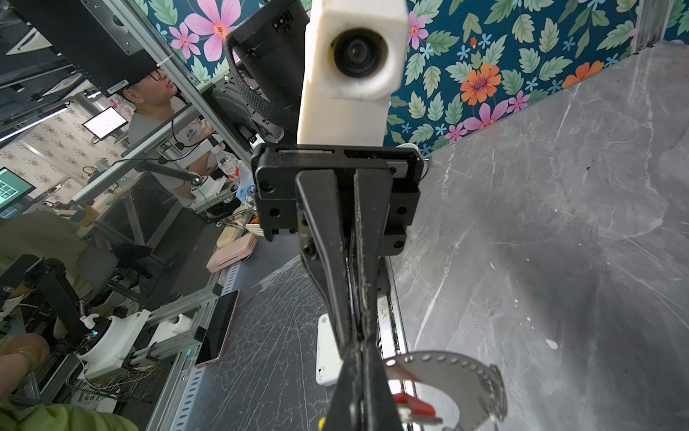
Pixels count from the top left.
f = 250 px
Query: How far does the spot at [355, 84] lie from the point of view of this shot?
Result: ~10.1cm.
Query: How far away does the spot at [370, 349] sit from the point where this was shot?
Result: ~8.6cm.
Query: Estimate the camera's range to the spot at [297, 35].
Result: ~16.9cm.
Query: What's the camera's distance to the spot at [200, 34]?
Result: ~57.4cm.
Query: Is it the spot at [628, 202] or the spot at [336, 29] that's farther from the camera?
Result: The spot at [628, 202].
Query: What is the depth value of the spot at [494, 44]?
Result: ~58.4cm.
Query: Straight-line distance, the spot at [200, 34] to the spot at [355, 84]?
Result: ~65.6cm.
